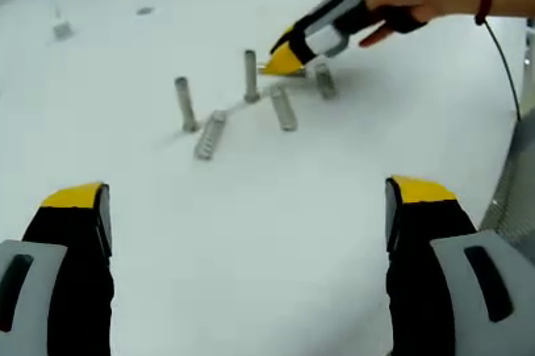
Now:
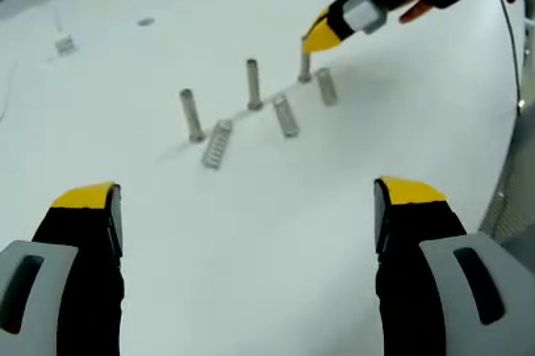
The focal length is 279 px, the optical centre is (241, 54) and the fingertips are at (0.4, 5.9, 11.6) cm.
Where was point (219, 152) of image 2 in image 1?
[212, 144]
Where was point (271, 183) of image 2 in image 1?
[266, 177]
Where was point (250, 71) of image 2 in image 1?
[247, 62]
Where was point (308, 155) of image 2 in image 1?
[305, 149]
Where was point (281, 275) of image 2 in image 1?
[275, 272]
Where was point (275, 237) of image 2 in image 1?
[269, 233]
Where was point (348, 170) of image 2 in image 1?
[347, 167]
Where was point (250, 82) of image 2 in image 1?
[247, 73]
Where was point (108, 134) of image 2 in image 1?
[101, 121]
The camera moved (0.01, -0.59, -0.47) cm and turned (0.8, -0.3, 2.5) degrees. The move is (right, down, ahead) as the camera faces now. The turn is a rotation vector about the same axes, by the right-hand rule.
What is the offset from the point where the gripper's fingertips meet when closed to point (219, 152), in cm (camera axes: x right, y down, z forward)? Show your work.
In image 1: (212, 144)
Lens distortion: small
Without the rotation = (212, 144) rotated by (-0.8, 0.3, -2.5) degrees = (217, 149)
Disparity in y = 149 - 152 = -3 px, too small to triangulate
Depth ~ 24.8 cm
Right of the camera ~ -2.1 cm
Down from the camera ~ 9.1 cm
From the fingertips = (right, down, depth) - fingertips = (-2.1, 9.1, 24.8) - (0.4, 5.9, 11.6) = (-2.5, 3.2, 13.2) cm
Between the fingers? no
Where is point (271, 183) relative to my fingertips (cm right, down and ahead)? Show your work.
In image 1: (266, 177)
Lens distortion: too large to triangulate
Depth ~ 21.6 cm
Right of the camera ~ 2.5 cm
Down from the camera ~ 10.8 cm
From the fingertips = (right, down, depth) - fingertips = (2.5, 10.8, 21.6) - (0.4, 5.9, 11.6) = (2.1, 4.9, 10.0) cm
Between the fingers? no
